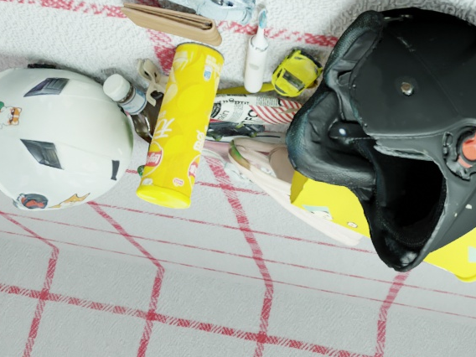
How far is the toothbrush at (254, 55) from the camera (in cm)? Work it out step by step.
Opposite edges: (263, 7), (251, 93)
Actual size across the line of sight ≈ 11.1 cm
Size in the image = √((263 − 251)² + (93 − 7)²) = 87 px
Focal length ≈ 770 px
Distance = focal length × actual size / size in the image = 770 × 11.1 / 87 = 98.2 cm
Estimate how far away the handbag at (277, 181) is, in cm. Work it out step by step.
Opposite edges: (230, 142), (362, 237)
Actual size across the line of sight ≈ 25.0 cm
Size in the image = √((362 − 230)² + (237 − 142)²) = 163 px
Distance = focal length × actual size / size in the image = 770 × 25.0 / 163 = 118.1 cm
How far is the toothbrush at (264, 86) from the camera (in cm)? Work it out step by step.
Opposite edges: (217, 91), (318, 82)
Actual size across the line of sight ≈ 14.6 cm
Size in the image = √((318 − 217)² + (91 − 82)²) = 101 px
Distance = focal length × actual size / size in the image = 770 × 14.6 / 101 = 111.3 cm
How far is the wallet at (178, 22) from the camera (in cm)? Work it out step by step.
Opposite edges: (122, 9), (221, 35)
Actual size across the line of sight ≈ 12.6 cm
Size in the image = √((221 − 122)² + (35 − 9)²) = 102 px
Distance = focal length × actual size / size in the image = 770 × 12.6 / 102 = 95.1 cm
